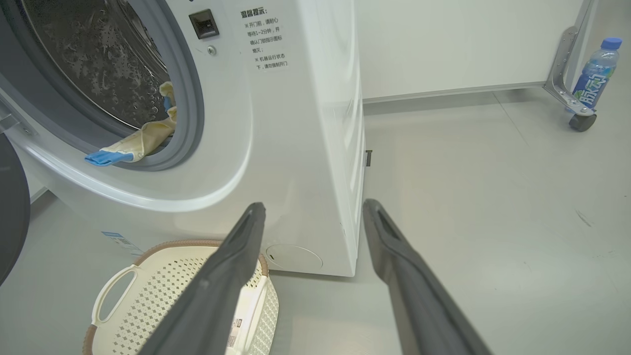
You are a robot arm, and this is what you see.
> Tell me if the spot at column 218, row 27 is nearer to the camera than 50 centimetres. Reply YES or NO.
YES.
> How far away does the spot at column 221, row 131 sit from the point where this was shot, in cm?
The depth is 30.5 centimetres.
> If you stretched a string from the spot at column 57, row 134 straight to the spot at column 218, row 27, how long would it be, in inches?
~13.9 inches
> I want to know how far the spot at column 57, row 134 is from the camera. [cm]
The camera is 36.1 centimetres from the spot at column 57, row 134.
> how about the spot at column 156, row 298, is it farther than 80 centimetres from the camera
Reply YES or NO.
NO.
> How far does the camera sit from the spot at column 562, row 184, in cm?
Approximately 54.0 centimetres.
